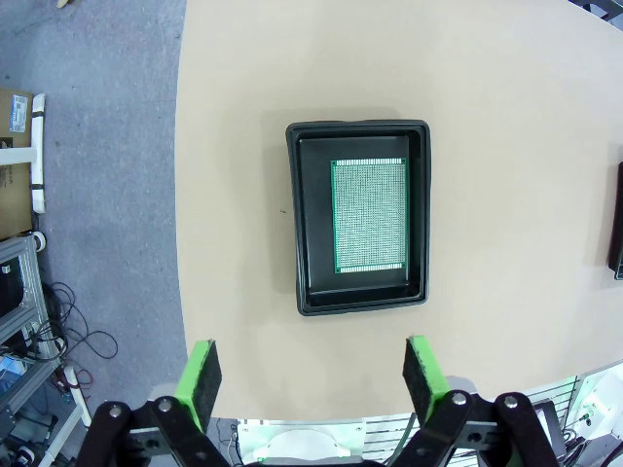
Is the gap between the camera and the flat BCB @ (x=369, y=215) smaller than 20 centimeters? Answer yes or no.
No.

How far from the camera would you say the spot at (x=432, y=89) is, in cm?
33.6 centimeters.

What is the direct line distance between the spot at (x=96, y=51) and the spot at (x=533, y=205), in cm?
141.2 centimeters.

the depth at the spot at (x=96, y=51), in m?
1.003 meters.

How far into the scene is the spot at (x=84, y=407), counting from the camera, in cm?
136.8 centimeters.

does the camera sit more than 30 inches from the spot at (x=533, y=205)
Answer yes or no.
No.

